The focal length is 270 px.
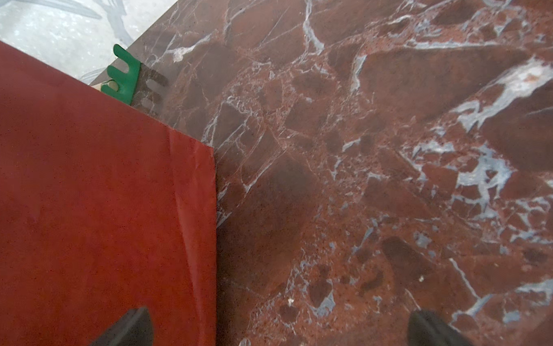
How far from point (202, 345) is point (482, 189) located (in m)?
0.203

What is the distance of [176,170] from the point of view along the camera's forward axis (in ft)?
0.724

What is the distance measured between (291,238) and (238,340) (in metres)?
0.080

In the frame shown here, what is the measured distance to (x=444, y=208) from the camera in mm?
158

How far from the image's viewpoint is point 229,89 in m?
0.282

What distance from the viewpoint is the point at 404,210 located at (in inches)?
6.64

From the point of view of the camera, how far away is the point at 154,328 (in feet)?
0.558

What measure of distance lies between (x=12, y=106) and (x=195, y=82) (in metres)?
0.200

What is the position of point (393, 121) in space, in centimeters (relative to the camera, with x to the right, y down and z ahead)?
(8.0, -3.3, 18.6)

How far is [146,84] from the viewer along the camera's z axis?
371 mm

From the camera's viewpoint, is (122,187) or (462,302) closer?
(462,302)

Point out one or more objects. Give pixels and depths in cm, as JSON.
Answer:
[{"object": "green-tipped utensil", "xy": [124, 78], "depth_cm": 37.8}]

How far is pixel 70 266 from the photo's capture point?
0.451 ft

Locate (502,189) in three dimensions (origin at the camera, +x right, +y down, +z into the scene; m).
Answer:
(0.122, 0.008, 0.147)

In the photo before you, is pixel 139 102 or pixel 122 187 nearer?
pixel 122 187

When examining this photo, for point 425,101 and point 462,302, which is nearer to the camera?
point 462,302

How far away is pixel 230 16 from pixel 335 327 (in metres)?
0.310

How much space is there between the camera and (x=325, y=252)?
0.615ft
